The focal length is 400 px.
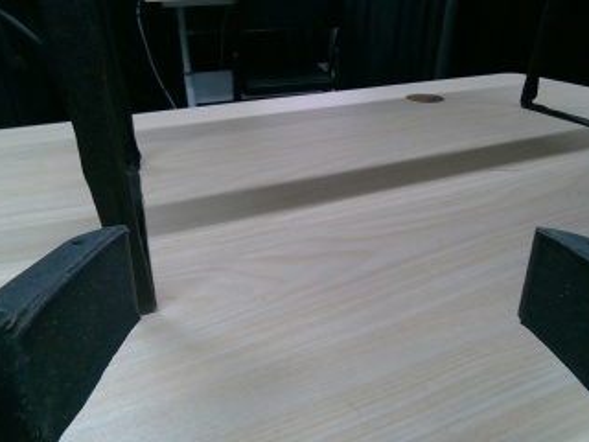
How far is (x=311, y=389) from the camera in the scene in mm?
151

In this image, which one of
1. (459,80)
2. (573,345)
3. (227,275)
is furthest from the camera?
(459,80)

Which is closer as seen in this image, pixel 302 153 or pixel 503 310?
pixel 503 310

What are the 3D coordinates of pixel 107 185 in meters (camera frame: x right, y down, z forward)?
(-0.069, -0.013, 0.147)

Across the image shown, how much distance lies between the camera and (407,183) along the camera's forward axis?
0.307 metres

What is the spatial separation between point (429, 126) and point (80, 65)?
0.374 meters

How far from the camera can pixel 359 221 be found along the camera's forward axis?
0.844 ft

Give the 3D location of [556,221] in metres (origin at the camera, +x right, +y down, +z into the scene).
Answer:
(0.167, 0.001, 0.254)

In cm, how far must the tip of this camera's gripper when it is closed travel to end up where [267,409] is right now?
7.1

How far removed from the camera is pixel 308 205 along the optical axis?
0.278m

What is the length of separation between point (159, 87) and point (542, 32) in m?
1.928

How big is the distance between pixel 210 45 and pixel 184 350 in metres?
1.983

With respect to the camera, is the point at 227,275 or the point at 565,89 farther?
the point at 565,89

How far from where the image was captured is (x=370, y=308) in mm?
189

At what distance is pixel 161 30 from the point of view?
1891 mm

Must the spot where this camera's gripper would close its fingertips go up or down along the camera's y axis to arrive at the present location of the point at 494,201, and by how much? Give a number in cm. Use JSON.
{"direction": "up", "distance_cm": 2.1}

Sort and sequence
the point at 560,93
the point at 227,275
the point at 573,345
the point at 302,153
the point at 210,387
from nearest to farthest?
the point at 573,345 → the point at 210,387 → the point at 227,275 → the point at 302,153 → the point at 560,93

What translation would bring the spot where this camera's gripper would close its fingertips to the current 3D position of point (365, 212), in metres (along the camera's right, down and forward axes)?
(0.039, -0.013, 0.154)

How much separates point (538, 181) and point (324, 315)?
0.223 m

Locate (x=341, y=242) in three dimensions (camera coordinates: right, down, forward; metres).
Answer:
(0.028, 0.013, 0.238)

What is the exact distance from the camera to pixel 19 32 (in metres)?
1.283

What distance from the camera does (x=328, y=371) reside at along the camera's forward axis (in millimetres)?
158

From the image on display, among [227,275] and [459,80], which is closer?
[227,275]

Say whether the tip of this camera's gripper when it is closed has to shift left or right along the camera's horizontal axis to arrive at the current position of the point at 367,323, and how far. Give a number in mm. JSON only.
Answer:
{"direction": "right", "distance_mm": 24}

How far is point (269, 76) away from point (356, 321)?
1.701m

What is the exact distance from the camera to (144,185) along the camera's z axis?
309mm
